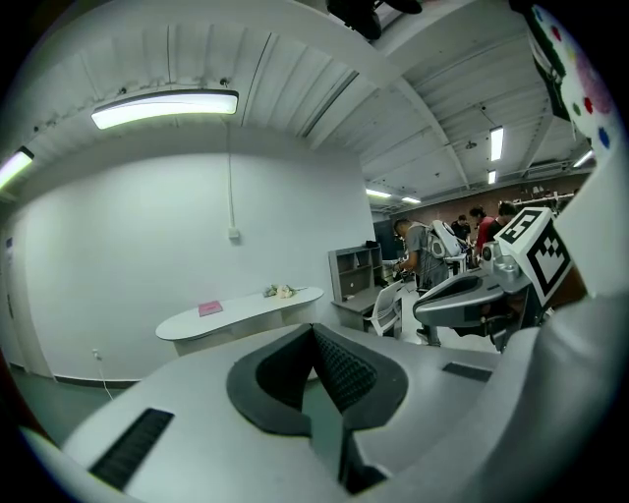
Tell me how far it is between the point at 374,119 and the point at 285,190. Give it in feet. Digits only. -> 5.4
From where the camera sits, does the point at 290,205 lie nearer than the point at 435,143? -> Yep.
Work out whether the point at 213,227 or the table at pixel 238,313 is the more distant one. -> point at 213,227
